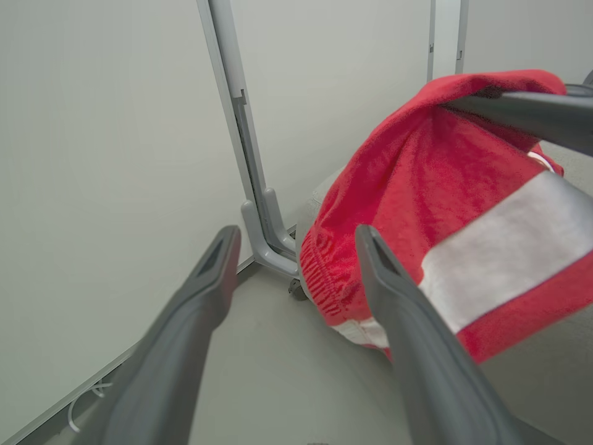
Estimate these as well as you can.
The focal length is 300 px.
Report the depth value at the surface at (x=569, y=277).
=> Roughly 121 mm.
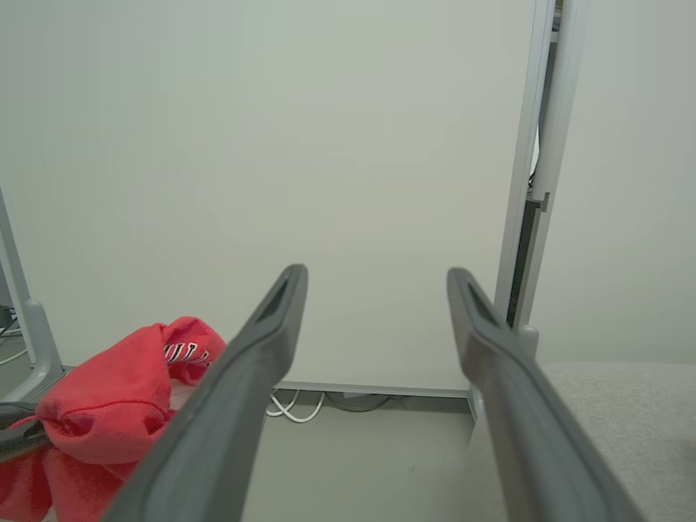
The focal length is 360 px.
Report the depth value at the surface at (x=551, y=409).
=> Roughly 59 mm.
